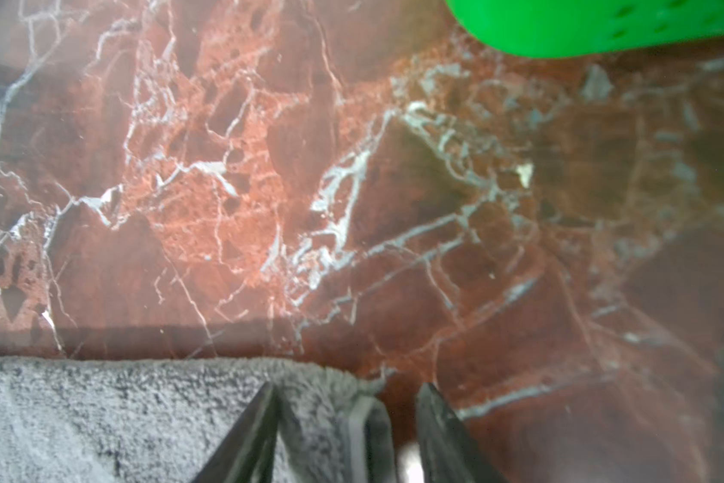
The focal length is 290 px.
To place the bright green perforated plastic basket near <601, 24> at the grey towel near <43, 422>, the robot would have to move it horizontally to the left in the image.
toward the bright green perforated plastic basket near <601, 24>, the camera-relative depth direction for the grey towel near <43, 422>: closer
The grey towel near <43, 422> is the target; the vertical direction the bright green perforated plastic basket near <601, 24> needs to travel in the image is down.
